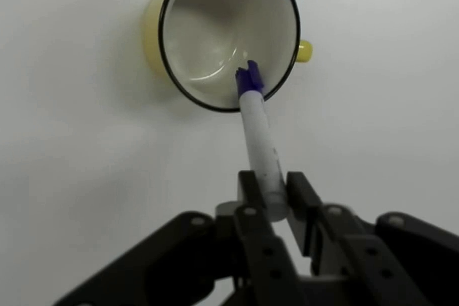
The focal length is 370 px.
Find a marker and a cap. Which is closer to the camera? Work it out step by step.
Marker: pixel (260, 137), depth ≈ 18.7 cm
Cap: pixel (248, 79), depth ≈ 23.0 cm
Comparison: 18.7 < 23.0
Answer: marker
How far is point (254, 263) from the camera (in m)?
0.093
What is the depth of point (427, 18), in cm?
37.6
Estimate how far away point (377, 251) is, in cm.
9.8
